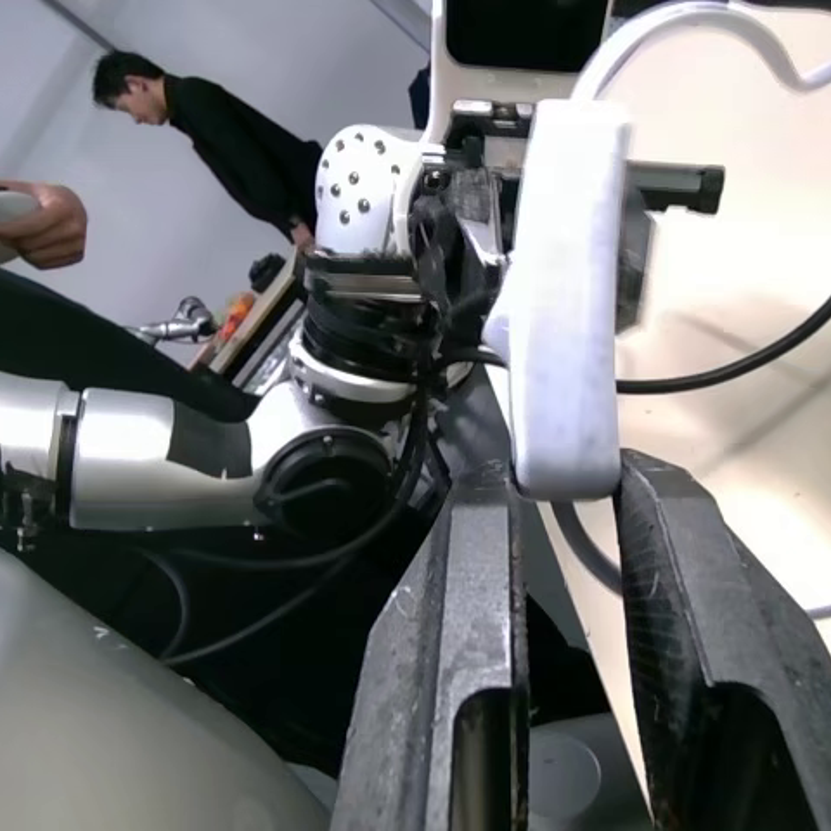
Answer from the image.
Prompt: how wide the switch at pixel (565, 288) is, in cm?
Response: 1.5 centimeters

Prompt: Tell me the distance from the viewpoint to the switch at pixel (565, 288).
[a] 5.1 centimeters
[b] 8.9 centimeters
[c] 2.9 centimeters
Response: [b] 8.9 centimeters

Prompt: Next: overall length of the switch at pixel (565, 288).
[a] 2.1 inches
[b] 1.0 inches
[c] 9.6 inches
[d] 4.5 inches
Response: [a] 2.1 inches

